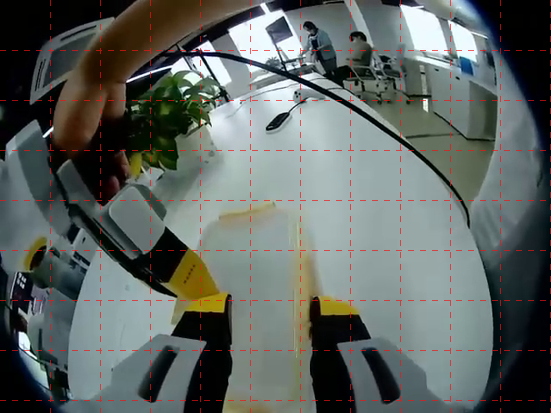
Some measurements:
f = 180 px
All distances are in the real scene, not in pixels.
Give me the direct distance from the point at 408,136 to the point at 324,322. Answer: 208.9cm.
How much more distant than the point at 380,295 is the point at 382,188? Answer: 7.8cm.
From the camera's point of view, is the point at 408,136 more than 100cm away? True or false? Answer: True.
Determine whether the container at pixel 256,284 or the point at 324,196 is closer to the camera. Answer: The container at pixel 256,284.
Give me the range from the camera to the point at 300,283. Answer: 18.8cm.
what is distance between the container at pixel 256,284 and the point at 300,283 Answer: 5.1cm.
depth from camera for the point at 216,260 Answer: 25.3cm.
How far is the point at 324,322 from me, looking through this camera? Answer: 7.6cm.
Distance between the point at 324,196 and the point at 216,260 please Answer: 18.2cm.
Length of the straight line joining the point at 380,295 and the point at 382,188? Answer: 14.7cm.
